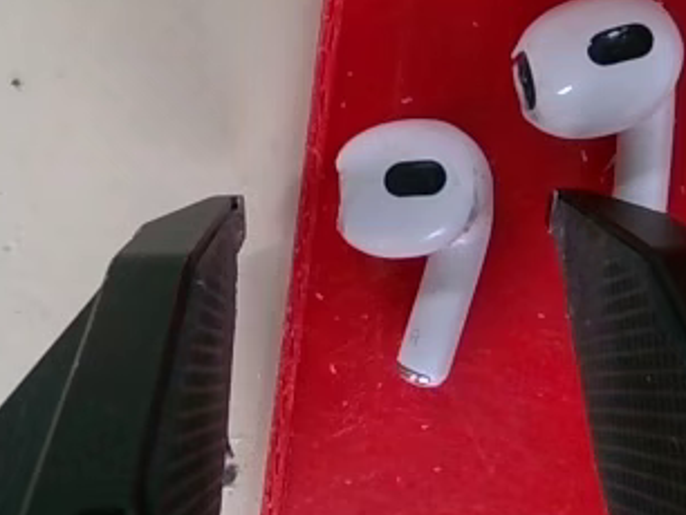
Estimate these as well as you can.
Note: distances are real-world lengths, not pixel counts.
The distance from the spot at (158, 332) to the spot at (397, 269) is 4.6 cm.
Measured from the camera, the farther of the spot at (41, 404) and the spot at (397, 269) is the spot at (397, 269).
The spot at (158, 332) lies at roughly 7.2 cm from the camera.
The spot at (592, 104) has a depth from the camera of 9.3 cm.
